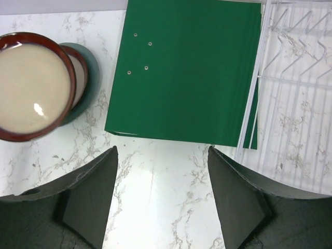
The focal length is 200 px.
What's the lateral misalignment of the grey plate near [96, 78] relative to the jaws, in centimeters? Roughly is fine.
16 centimeters to the left

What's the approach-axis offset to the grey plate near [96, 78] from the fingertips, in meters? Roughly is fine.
0.31 meters

